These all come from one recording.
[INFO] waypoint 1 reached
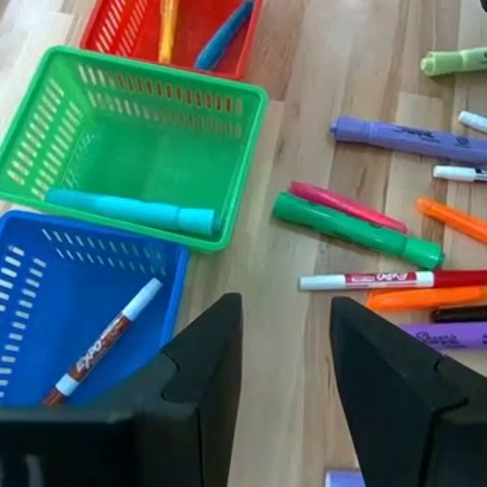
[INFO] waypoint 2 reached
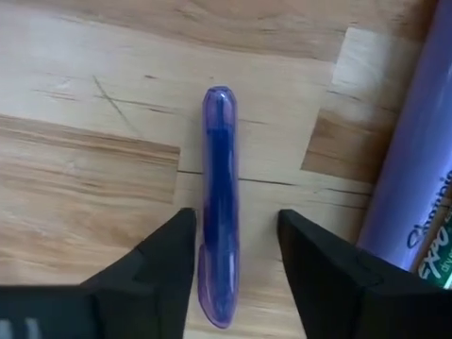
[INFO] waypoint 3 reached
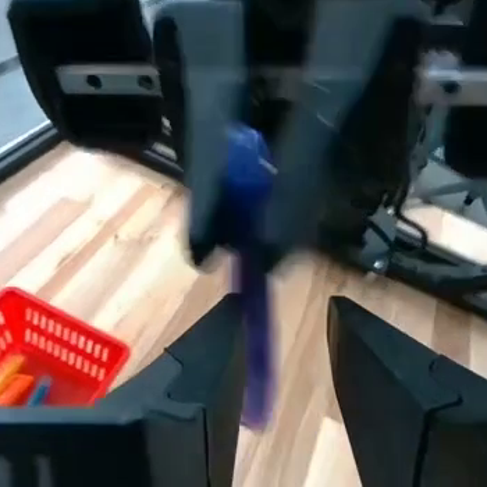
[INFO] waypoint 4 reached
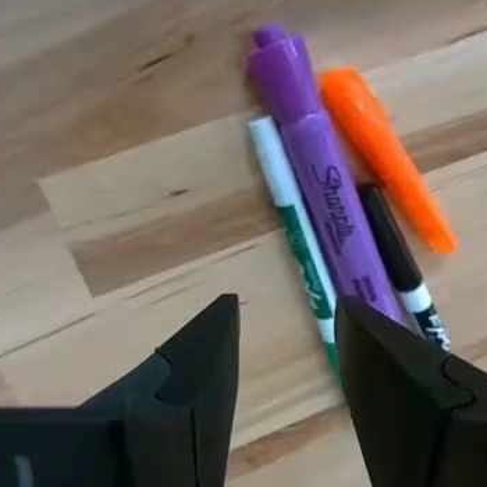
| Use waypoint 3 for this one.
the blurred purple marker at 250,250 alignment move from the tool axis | 0.011 meters left, 0.021 meters up. |
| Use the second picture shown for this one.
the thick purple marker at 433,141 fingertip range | 0.063 meters. |
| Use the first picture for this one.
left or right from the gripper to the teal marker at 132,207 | Left. |
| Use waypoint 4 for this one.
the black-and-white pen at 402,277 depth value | 0.177 meters. |
